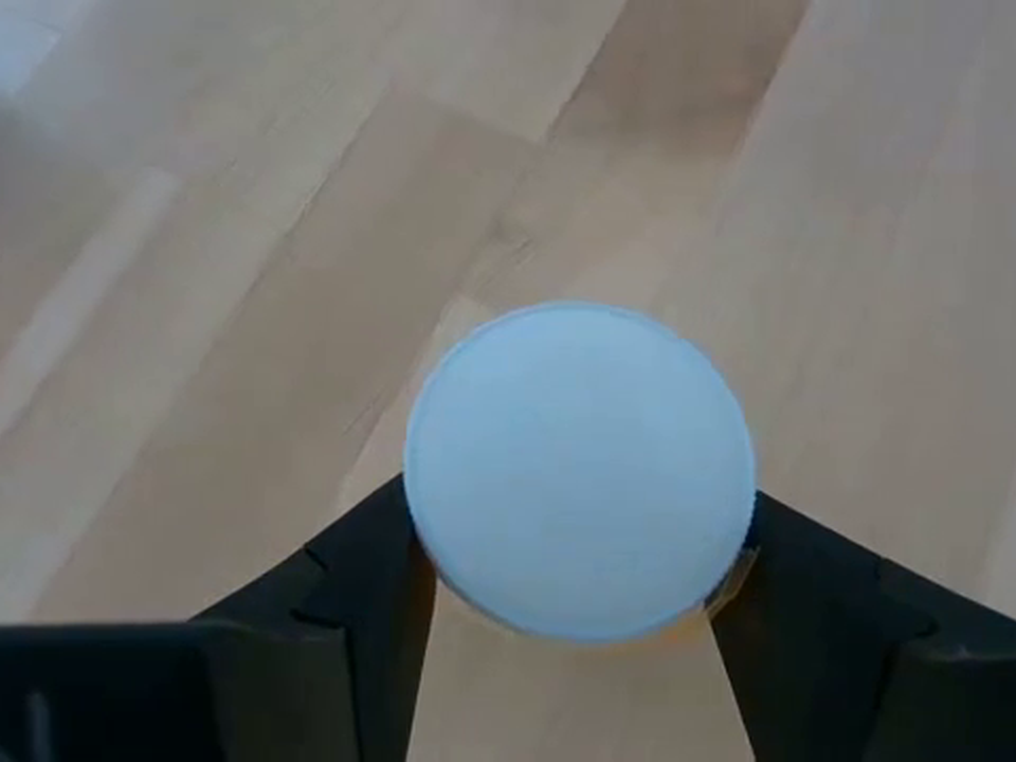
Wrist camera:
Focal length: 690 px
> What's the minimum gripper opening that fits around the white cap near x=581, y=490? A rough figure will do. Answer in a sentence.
A grasp on the white cap near x=581, y=490 requires a jaw opening of about 4 centimetres.
